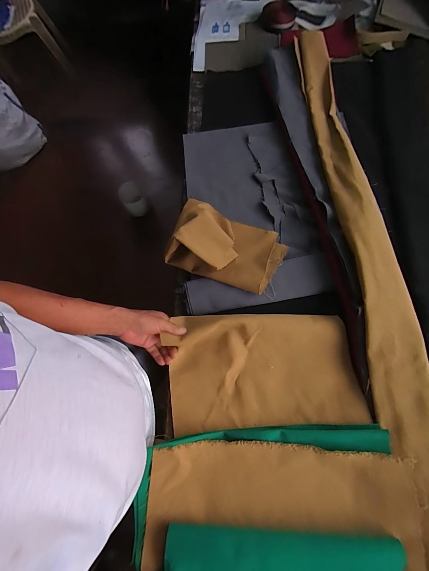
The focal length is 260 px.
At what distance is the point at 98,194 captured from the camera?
1.76 m

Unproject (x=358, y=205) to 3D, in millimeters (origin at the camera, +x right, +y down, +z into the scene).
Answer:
(311, -173, 552)

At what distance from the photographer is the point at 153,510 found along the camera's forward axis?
46.4cm

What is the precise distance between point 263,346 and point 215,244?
23.9 cm

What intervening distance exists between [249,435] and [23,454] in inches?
15.70

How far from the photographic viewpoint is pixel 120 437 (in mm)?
309

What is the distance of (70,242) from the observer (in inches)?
71.06

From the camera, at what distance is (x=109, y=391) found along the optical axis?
0.32 metres

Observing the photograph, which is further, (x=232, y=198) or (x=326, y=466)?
(x=232, y=198)

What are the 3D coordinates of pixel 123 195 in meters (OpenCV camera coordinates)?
(-0.604, -0.593, 1.692)

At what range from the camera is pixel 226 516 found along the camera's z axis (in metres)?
0.46

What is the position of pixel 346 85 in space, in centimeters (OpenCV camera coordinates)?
(41.5, -63.0, 80.4)

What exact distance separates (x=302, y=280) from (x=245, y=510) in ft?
1.48

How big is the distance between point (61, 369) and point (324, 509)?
1.654 ft

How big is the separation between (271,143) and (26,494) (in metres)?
0.81

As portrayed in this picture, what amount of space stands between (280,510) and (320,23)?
54.63 inches

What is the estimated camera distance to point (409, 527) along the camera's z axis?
432mm

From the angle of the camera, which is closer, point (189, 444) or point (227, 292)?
point (189, 444)

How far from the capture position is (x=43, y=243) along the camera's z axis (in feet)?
5.84

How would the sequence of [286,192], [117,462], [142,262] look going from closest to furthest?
[117,462] < [286,192] < [142,262]

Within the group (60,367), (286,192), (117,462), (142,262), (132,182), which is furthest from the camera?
(142,262)

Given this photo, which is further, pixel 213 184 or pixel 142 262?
pixel 142 262

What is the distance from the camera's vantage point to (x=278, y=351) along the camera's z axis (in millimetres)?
538
